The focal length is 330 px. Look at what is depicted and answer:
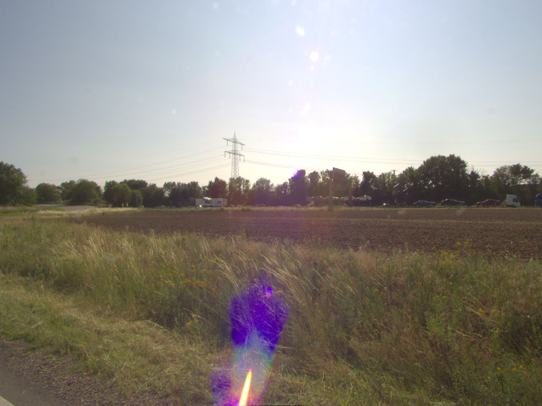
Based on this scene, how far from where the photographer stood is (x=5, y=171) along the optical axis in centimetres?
7573

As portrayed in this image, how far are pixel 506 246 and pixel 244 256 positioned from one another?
7.70 m

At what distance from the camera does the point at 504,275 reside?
15.9 ft

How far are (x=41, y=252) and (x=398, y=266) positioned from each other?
987cm

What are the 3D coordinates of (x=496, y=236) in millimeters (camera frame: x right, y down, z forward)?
(8032, 1150, 11623)

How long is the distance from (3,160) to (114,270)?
90404mm

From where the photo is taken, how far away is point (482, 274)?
483cm

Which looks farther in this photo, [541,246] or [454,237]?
[454,237]

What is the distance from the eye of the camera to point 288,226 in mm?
17694

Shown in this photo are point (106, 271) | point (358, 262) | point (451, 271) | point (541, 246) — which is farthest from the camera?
point (541, 246)

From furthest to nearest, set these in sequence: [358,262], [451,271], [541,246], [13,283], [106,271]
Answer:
[541,246] > [13,283] > [106,271] > [358,262] > [451,271]

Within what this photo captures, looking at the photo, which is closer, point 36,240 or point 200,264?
point 200,264

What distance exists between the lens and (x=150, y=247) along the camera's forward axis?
27.6ft

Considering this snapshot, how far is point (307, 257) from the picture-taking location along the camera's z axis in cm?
690

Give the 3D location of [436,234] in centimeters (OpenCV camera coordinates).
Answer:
(643, 118, 1272)

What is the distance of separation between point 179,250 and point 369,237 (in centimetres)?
722

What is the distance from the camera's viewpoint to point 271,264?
6551mm

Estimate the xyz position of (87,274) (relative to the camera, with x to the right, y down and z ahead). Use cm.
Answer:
(-392, 148, 720)

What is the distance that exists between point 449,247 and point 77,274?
9.64 metres

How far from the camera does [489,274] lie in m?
4.41

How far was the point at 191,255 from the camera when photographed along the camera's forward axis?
805 cm

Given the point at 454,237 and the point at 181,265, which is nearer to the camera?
the point at 181,265

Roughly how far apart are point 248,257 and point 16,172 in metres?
92.1
